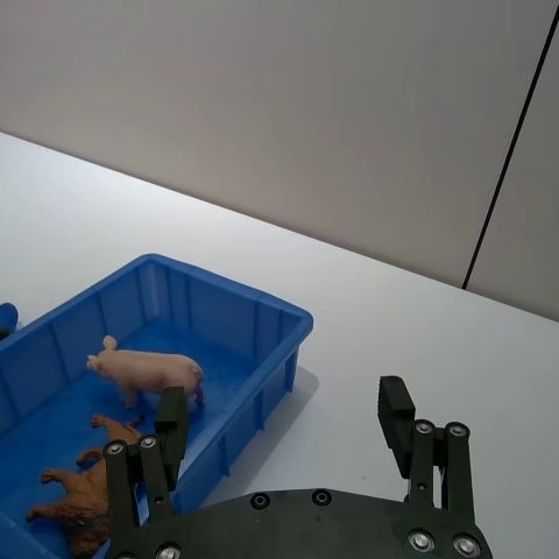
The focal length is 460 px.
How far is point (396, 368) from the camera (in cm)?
42.3
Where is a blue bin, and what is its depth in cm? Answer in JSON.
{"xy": [6, 418], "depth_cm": 34.0}
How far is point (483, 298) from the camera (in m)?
0.52
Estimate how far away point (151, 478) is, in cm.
13.0
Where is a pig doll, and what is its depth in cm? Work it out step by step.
Position in the image: (138, 372)
Edge pixels: (87, 363), (203, 394)
Size in pixels = √((203 − 87)² + (394 − 363)²) = 120 px
Real size ≈ 9.2 cm
Depth = focal length × real size / size in pixels = 460 × 9.2 / 120 = 35.3 cm
